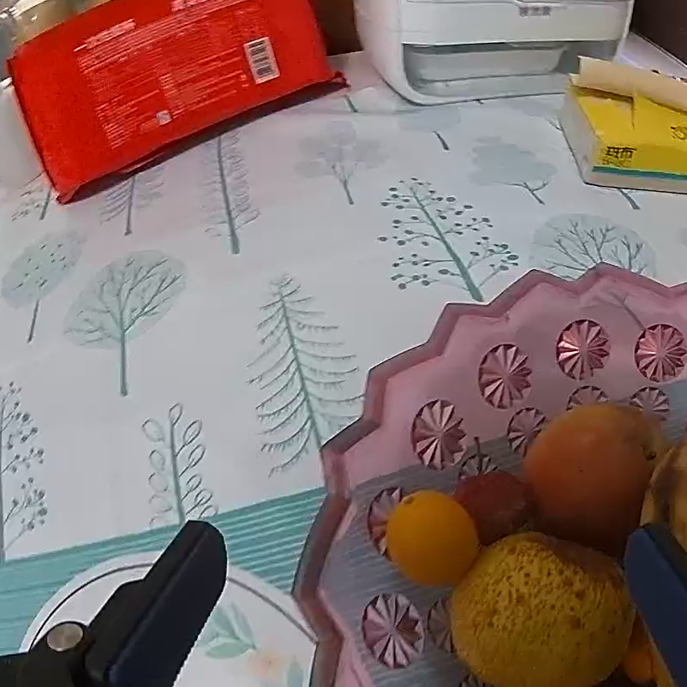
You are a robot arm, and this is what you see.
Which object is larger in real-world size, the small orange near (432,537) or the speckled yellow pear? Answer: The speckled yellow pear
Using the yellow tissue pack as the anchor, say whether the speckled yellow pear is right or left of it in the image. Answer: Left
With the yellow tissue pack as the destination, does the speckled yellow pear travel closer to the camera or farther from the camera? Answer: Farther
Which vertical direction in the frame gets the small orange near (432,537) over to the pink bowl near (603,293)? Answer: Up
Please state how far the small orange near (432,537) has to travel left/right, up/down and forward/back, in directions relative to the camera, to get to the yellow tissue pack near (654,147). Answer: Right: 17.9 cm / up: 23.9 cm / forward: 16.9 cm
